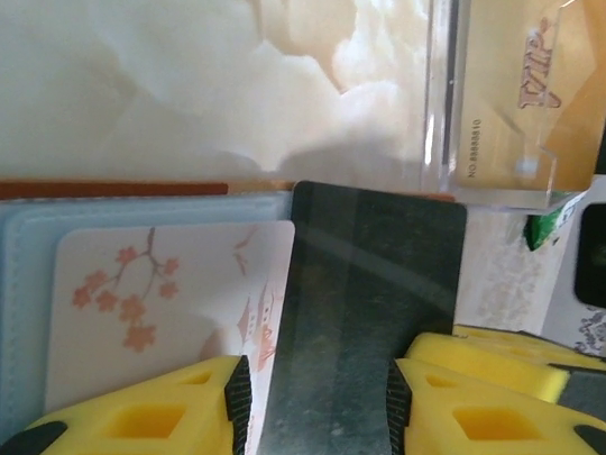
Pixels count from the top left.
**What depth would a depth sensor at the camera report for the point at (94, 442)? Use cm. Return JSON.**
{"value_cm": 6.1}

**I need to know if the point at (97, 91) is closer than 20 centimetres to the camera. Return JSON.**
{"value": true}

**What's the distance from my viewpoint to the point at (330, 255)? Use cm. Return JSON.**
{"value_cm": 11.8}

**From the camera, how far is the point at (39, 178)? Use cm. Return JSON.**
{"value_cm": 7.2}

